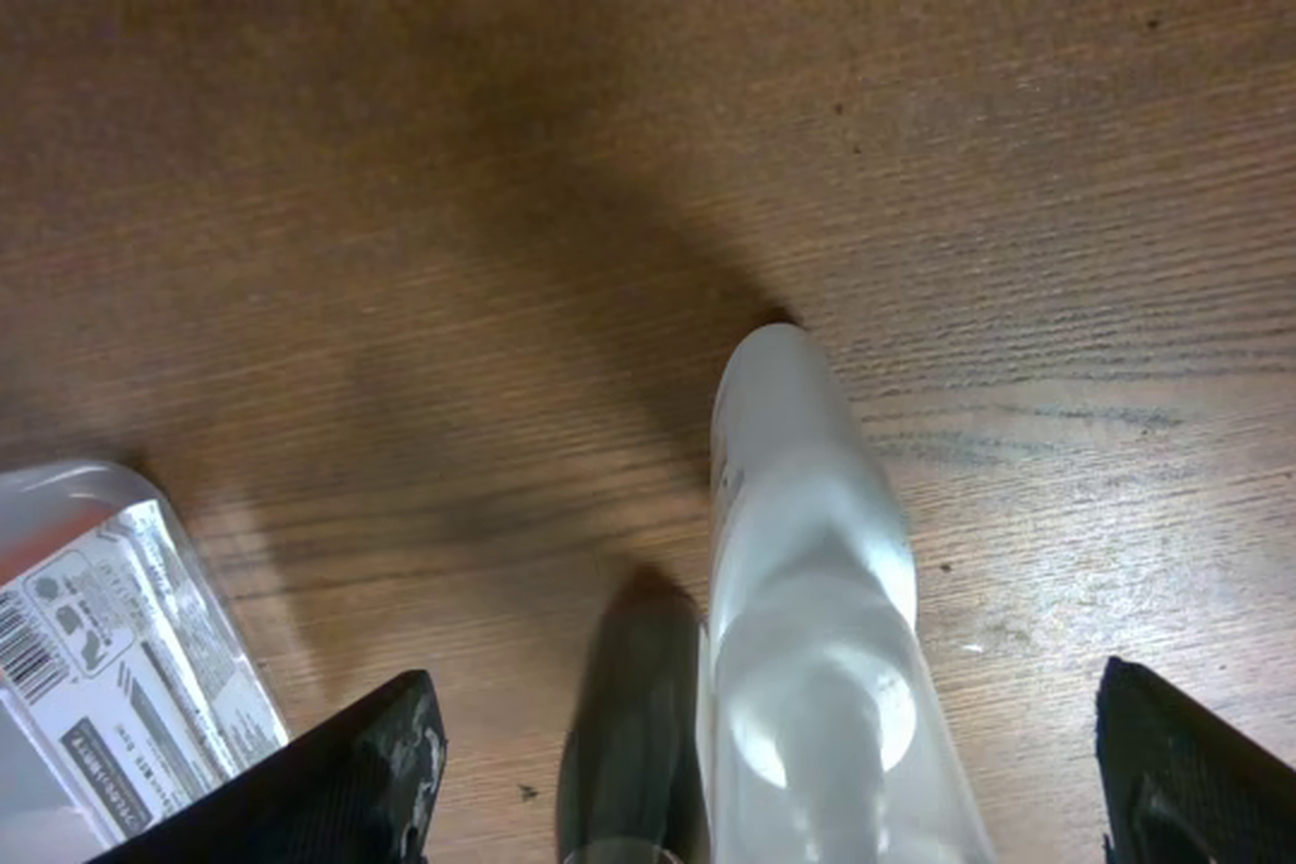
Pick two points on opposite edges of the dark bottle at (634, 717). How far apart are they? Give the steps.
True size ≈ 2.7 cm
Edges: (577, 717), (694, 717)
Size in the image = 694 - 577 = 117 px
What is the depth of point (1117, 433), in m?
0.209
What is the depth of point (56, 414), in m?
0.202
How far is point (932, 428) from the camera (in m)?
0.208
